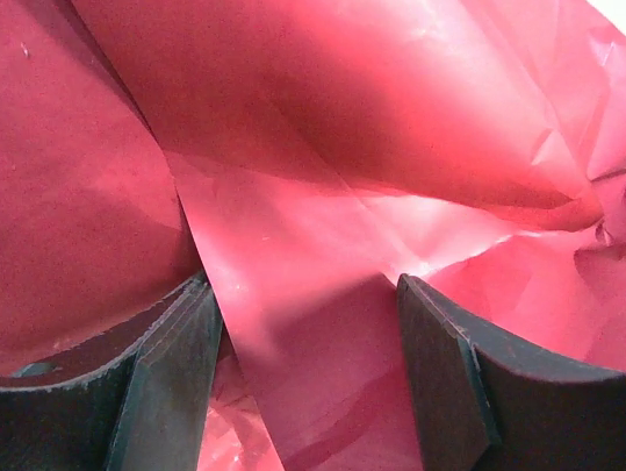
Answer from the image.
Q: which is nearer, the point at (78, 151) or the point at (335, 389)
A: The point at (78, 151).
Q: Which is the more distant of the point at (95, 434) and the point at (404, 244)?
A: I'd go with the point at (404, 244).
Q: Can you tell how far the point at (326, 312) is from the camera?
A: I'd estimate 138 millimeters.
Q: Order the point at (206, 170) and the point at (117, 421) by distance to the camera: which is closest?
A: The point at (117, 421) is nearer the lens.
Q: Tell me how far it is between the point at (335, 389) and the point at (404, 244).
A: Approximately 50 millimeters.
Q: What distance separates the point at (78, 151) from the point at (117, 421)?
A: Best guess: 73 millimeters.
